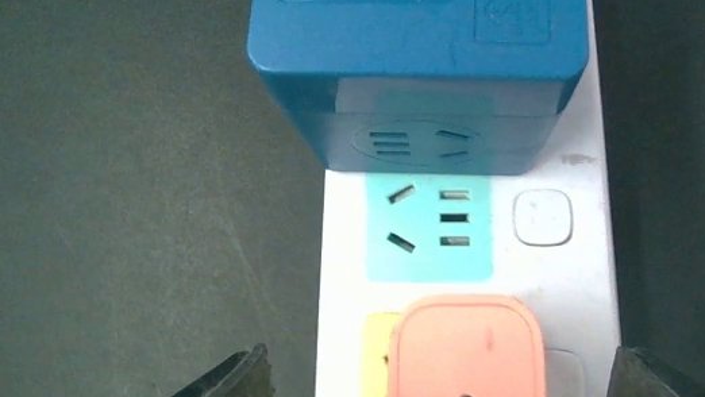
In a horizontally mirrored copy of this shot, the socket at <427, 222> sits on which side of the long white power strip at <554, 265>, right or left? -> Right.
If the socket at <427, 222> were nudged slightly to the right from the camera's view, would the socket at <427, 222> and the long white power strip at <554, 265> end up further apart or closer together? -> Closer together.
